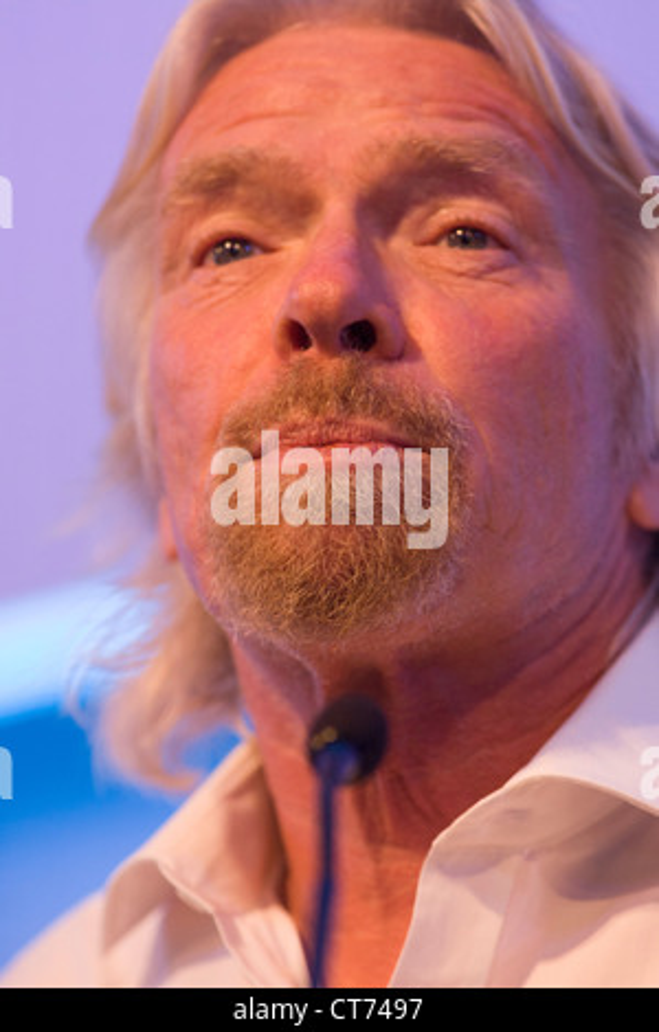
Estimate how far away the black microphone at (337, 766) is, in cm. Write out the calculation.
Edge pixels: (326, 706), (324, 984)
Physical size across the line of sight ≈ 8.0 cm
Size in pixels = √((326 - 324)² + (984 - 706)²) = 278 px
Focal length ≈ 5170 px
Distance = focal length × physical size / size in pixels = 5170 × 8.0 / 278 = 148.8 cm
